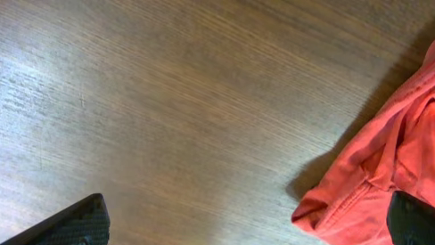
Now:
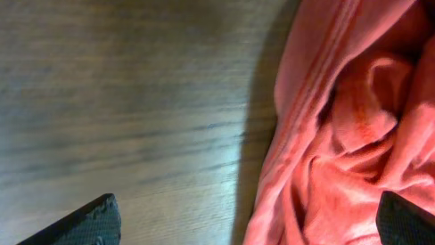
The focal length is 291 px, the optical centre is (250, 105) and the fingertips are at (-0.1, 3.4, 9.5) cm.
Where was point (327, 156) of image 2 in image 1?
out of view
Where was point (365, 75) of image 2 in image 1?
out of view
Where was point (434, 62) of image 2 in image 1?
out of view
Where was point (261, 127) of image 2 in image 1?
[409, 66]
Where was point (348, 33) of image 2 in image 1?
out of view
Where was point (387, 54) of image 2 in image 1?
out of view
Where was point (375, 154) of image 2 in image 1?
out of view
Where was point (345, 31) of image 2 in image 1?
out of view
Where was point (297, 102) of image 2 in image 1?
out of view
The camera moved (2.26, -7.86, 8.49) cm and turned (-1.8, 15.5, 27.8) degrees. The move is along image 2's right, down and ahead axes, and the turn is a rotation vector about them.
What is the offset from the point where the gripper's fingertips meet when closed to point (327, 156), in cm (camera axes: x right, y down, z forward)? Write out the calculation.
Match in image 1: out of view, so can't triangulate
Depth by eye ≈ 13.2 cm
Right of the camera = (x - centre x) × depth / focal length = (327 - 250) × 13.2 / 291 = 3.5 cm
Down from the camera = (y - centre y) × depth / focal length = (156 - 105) × 13.2 / 291 = 2.3 cm
From the fingertips = (right, down, depth) - fingertips = (3.5, 2.3, 13.2) - (-0.1, 3.4, 9.5) = (3.6, -1.1, 3.7) cm
Between the fingers? no
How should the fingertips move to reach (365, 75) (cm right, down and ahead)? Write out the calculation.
Match in image 1: out of view, so can't triangulate
Depth by eye ≈ 11.4 cm
Right of the camera = (x - centre x) × depth / focal length = (365 - 250) × 11.4 / 291 = 4.5 cm
Down from the camera = (y - centre y) × depth / focal length = (75 - 105) × 11.4 / 291 = -1.2 cm
From the fingertips = (right, down, depth) - fingertips = (4.5, -1.2, 11.4) - (-0.1, 3.4, 9.5) = (4.6, -4.6, 1.9) cm
Between the fingers? no
